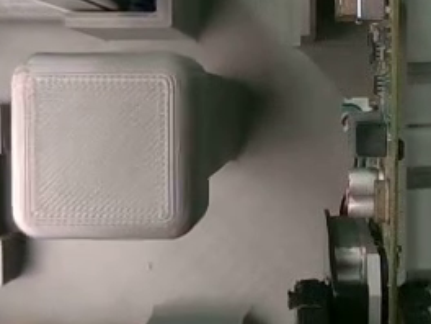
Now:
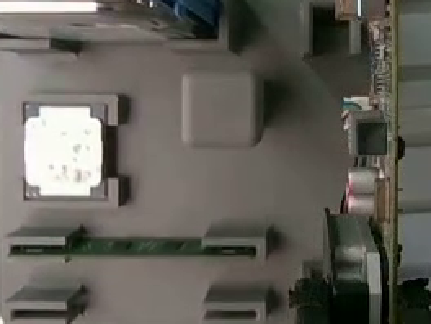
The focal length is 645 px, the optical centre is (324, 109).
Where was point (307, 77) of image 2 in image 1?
[305, 73]
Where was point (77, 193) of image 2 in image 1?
out of view
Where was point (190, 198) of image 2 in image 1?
[121, 268]
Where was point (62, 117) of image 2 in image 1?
out of view
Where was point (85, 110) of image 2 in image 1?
out of view
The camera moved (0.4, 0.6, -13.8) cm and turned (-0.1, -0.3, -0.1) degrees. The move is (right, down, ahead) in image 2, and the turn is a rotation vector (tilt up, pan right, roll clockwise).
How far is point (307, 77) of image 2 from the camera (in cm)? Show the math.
Same point in image 1: (305, 73)
Lens distortion: small
Corrected for the turn = (305, 73) rotated by (0.1, 0.3, 0.1) degrees = (308, 72)
Shift in y = 72 - 77 = -5 px, too small to triangulate
Depth by eye ≈ 37.6 cm
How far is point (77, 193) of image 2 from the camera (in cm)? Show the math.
Same point in image 1: out of view, so can't triangulate
Depth by eye ≈ 36.0 cm
